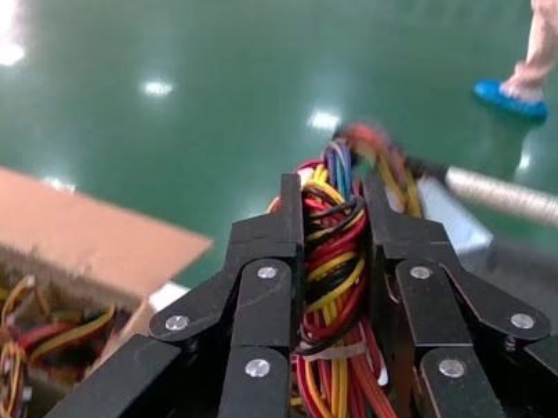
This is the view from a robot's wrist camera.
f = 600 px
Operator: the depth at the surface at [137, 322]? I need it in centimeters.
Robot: Approximately 50.7 centimeters.
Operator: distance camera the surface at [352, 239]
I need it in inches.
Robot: Somewhere near 5.7 inches.
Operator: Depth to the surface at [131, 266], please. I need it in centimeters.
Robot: The camera is 57.4 centimeters from the surface at [131, 266].
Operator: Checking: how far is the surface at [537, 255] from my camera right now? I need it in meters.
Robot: About 0.700 meters from the camera.
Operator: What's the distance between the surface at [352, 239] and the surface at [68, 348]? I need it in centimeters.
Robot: Estimated: 40.9 centimeters.
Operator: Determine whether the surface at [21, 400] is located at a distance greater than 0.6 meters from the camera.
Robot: no
